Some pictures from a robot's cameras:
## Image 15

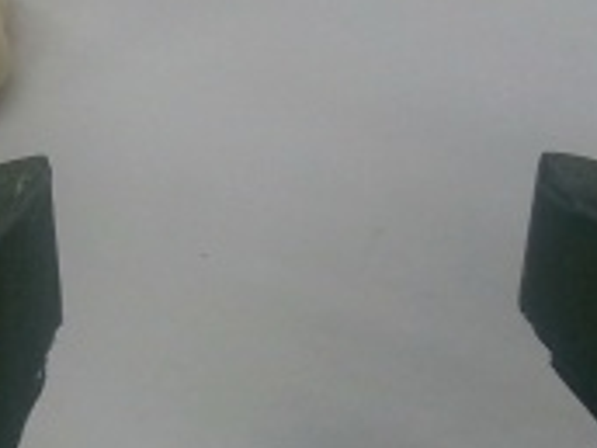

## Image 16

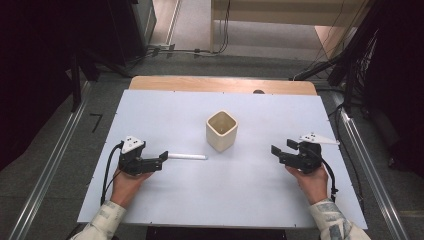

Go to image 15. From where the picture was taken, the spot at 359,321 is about 17 cm away.
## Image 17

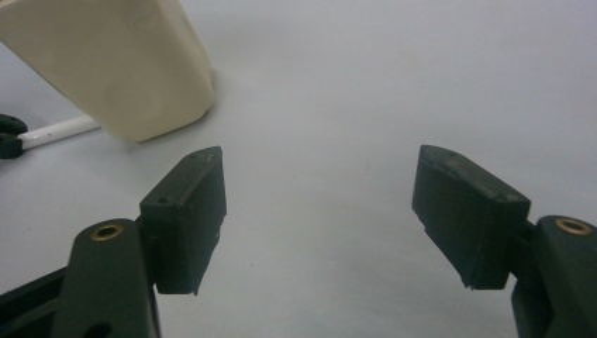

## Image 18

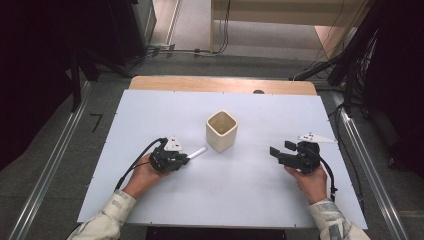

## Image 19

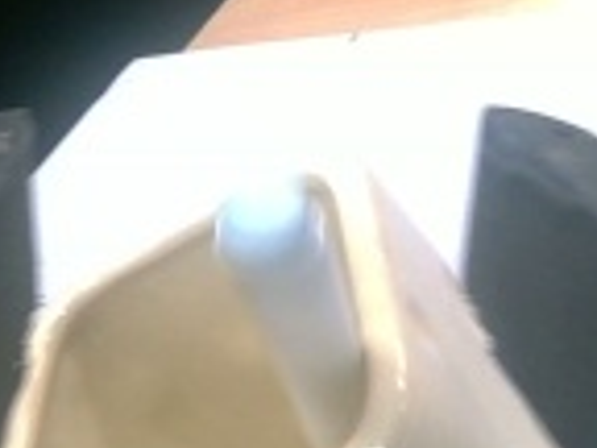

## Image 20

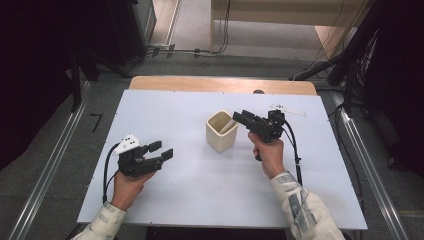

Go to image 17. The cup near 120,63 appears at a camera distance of 17 cm.
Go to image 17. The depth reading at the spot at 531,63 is 19 cm.
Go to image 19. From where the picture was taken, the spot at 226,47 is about 51 cm away.
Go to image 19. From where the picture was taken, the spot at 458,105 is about 35 cm away.
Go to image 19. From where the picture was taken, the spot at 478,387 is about 14 cm away.
